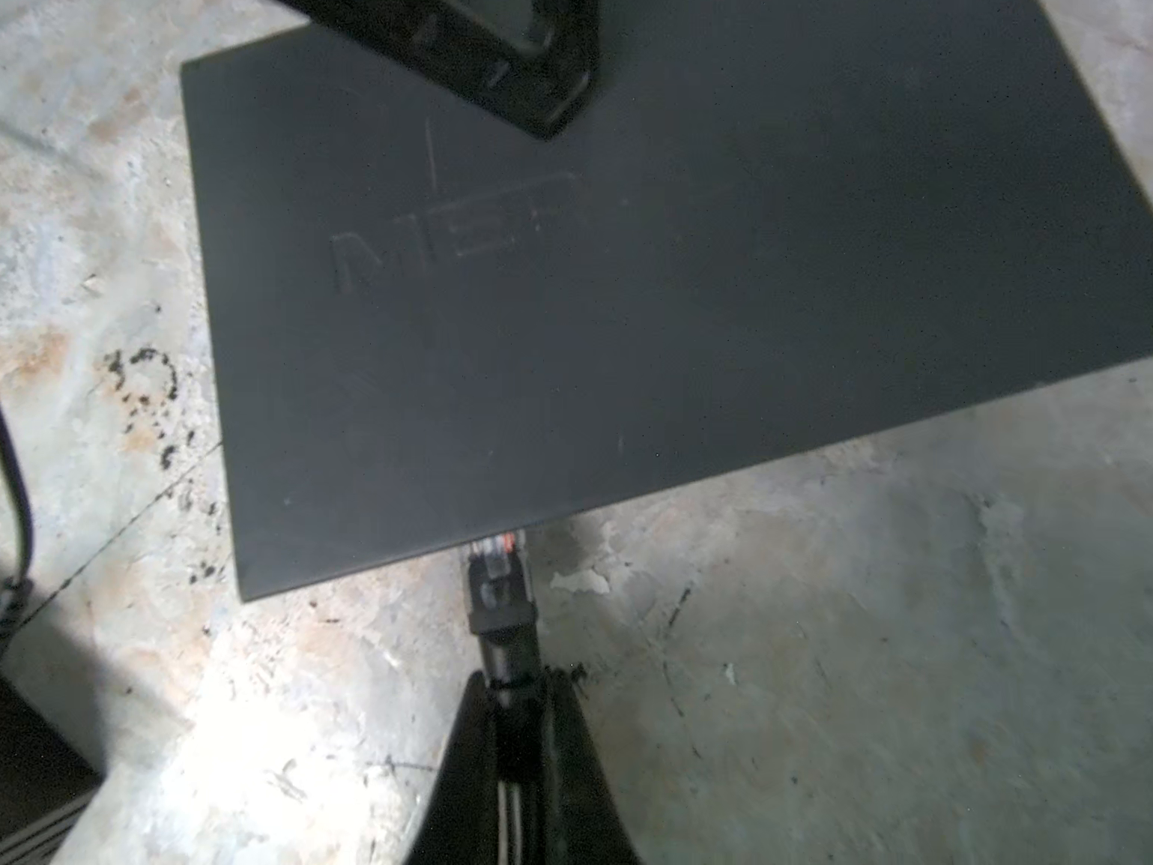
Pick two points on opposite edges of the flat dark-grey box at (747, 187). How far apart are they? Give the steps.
Physical size ≈ 16.9 cm
Opposite edges: (211, 332), (1089, 95)
Size in pixels = √((1089 - 211)² + (332 - 95)²) = 909 px
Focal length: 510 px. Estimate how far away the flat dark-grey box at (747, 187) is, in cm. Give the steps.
Depth = focal length · physical size / size in pixels = 510 · 16.9 / 909 = 9.5 cm
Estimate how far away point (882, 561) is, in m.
0.10
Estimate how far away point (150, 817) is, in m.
0.10
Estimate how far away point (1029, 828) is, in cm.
8.9
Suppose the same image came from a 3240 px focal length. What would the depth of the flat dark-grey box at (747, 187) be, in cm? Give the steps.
Depth = focal length · physical size / size in pixels = 3240 · 16.9 / 909 = 60.2 cm
